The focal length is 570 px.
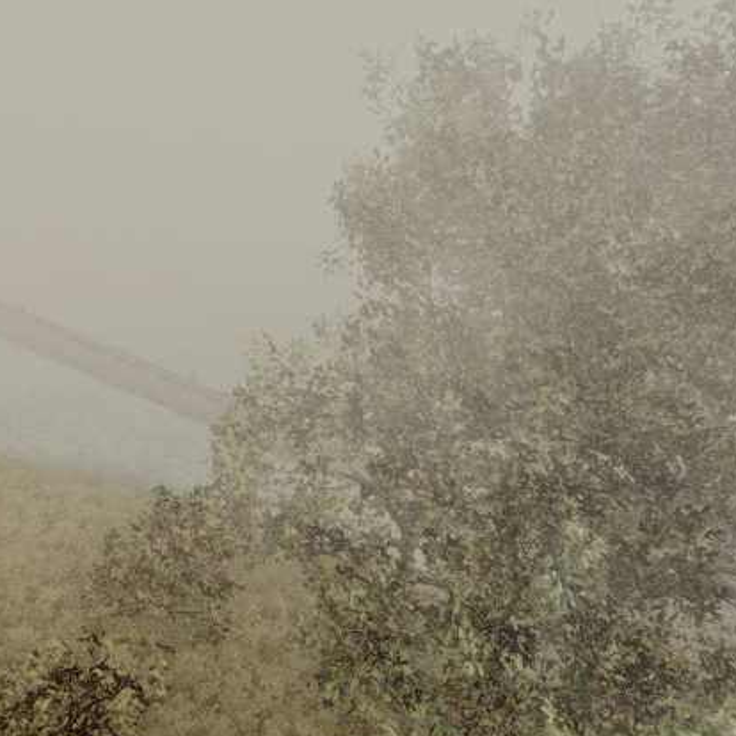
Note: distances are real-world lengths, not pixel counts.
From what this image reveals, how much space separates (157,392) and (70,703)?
24583 millimetres

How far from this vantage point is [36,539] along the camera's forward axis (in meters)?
12.7

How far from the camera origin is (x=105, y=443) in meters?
21.3

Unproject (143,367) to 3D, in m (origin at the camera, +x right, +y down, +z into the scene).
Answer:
(-13.15, -0.07, 31.66)

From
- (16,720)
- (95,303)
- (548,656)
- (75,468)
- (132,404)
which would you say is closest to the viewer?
(16,720)

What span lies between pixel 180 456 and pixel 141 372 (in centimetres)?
953

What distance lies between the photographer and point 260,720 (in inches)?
450

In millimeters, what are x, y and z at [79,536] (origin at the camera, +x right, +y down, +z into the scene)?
(-7322, 4226, 13820)

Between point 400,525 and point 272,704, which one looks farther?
point 400,525

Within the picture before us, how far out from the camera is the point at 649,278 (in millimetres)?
9141

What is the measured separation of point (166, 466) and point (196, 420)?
7909 millimetres

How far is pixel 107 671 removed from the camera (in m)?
7.48

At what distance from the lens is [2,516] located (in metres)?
12.7

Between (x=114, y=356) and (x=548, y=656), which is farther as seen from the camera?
(x=114, y=356)

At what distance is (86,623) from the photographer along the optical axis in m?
10.9

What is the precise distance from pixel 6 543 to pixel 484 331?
39.4 ft

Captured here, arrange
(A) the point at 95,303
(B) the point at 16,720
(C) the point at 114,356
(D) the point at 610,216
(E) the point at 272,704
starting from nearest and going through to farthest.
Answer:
(B) the point at 16,720 → (D) the point at 610,216 → (E) the point at 272,704 → (C) the point at 114,356 → (A) the point at 95,303

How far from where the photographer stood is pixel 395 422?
14241mm

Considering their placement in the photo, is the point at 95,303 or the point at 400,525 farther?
the point at 95,303

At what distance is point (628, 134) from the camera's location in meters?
9.96

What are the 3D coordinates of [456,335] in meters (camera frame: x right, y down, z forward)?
(2.06, -0.85, 14.35)
